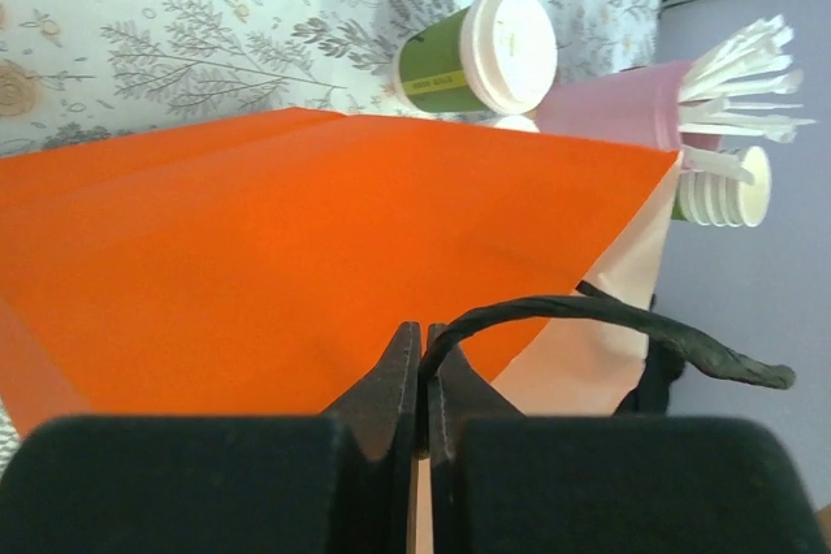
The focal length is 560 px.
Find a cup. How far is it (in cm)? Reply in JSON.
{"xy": [476, 61], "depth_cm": 38.4}
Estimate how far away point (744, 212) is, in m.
0.60
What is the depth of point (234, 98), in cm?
38.3
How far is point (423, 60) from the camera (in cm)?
43.4
